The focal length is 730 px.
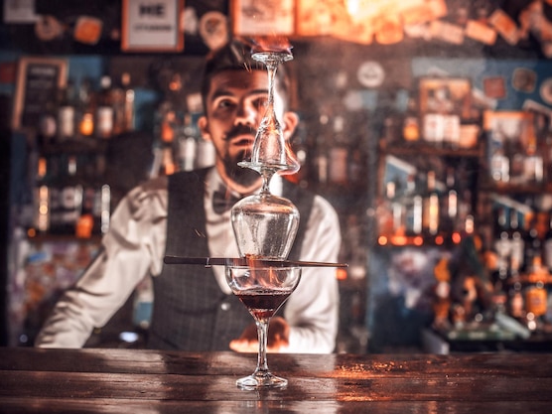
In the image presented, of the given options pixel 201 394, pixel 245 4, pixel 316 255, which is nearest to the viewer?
pixel 201 394

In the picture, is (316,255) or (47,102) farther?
(47,102)

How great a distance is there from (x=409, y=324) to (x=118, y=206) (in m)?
1.85

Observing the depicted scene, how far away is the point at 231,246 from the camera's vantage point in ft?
10.5

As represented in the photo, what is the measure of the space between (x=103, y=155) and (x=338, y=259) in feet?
4.50

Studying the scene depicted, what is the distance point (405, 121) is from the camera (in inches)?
161

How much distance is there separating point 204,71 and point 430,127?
1288 millimetres

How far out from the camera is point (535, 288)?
13.6 feet

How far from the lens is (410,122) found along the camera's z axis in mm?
4080

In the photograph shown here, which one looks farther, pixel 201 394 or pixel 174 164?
pixel 174 164

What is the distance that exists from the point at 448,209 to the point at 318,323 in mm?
1266

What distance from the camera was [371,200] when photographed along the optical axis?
398 centimetres

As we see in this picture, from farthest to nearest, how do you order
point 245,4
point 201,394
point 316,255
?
point 245,4 → point 316,255 → point 201,394

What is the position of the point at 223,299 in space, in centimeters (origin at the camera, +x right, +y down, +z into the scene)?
(-23, 40, 319)

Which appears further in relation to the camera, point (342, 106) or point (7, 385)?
point (342, 106)

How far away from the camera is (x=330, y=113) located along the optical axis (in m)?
3.96

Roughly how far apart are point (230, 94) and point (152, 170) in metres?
0.75

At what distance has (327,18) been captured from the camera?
12.5ft

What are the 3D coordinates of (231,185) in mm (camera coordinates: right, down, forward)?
(-197, -98, 3260)

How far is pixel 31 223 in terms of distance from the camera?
13.1ft

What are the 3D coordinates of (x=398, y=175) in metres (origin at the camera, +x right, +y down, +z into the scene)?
(0.71, -0.19, 4.25)

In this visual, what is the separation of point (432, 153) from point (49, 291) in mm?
2246

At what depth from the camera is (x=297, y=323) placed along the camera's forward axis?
3185 millimetres
